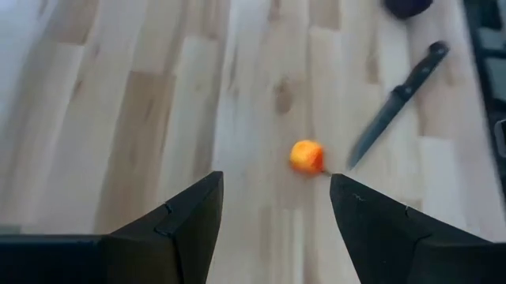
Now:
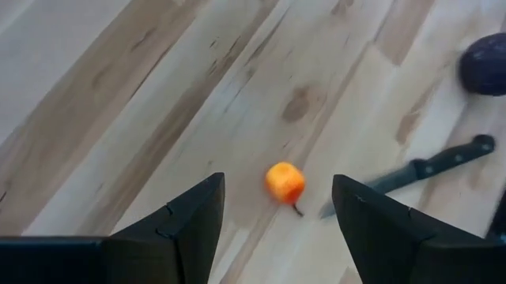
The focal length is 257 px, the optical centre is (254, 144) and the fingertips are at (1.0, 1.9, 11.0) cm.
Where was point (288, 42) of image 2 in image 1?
[251, 57]
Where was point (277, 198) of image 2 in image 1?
[309, 170]
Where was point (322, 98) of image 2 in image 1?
[298, 84]
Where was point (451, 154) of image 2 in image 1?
[419, 70]
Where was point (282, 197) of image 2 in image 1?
[311, 168]
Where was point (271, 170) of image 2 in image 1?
[292, 152]
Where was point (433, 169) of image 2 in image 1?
[412, 88]
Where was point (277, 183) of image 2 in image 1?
[302, 159]
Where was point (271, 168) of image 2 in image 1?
[292, 150]
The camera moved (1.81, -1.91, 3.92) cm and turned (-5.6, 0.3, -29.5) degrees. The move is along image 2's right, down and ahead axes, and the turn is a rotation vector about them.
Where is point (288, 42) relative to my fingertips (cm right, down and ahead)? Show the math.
Match in image 1: (251, 57)
Lens distortion: small
Corrected for the turn = (251, 57) rotated by (5.6, -0.3, 29.5) degrees = (301, 39)
Shift in x = 301 - 288 = 13 px
Pixels from centre = 301 - 254 = 47 px
Depth = (focal length * move right - pixels from centre * move ahead) / shift = (257 * 1.81 - 47 * 3.92) / 13 = (465.17 - 184.24) / 13 = 280.93 / 13 = 21.6 cm
Right of the camera = (x - centre x) * depth / focal length = (288 - 254) * 21.6 / 257 = 2.9 cm
Down from the camera = (y - centre y) * depth / focal length = (42 - 144) * 21.6 / 257 = -8.6 cm
From the fingertips = (right, down, depth) - fingertips = (2.9, -8.6, 21.6) - (1.0, 1.9, 11.0) = (1.9, -10.5, 10.6) cm
If I closed now, would that point be between the fingertips? no
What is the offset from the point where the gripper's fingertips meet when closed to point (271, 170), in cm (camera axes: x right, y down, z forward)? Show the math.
Match in image 1: (292, 152)
Lens distortion: small
Corrected for the turn = (292, 152) rotated by (5.6, -0.3, 29.5) degrees = (288, 145)
Shift in y = 145 - 170 = -25 px
Pixels from centre = 145 - 144 = 1 px
Depth = (focal length * move down - pixels from centre * move ahead) / shift = (257 * (-1.91) - 1 * 3.92) / (-25) = (-490.87 - 3.92) / (-25) = -494.79 / (-25) = 19.8 cm
Right of the camera = (x - centre x) * depth / focal length = (271 - 254) * 19.8 / 257 = 1.3 cm
Down from the camera = (y - centre y) * depth / focal length = (170 - 144) * 19.8 / 257 = 2.0 cm
From the fingertips = (right, down, depth) - fingertips = (1.3, 2.0, 19.8) - (1.0, 1.9, 11.0) = (0.3, 0.1, 8.8) cm
If I closed now, would that point be between the fingertips? no
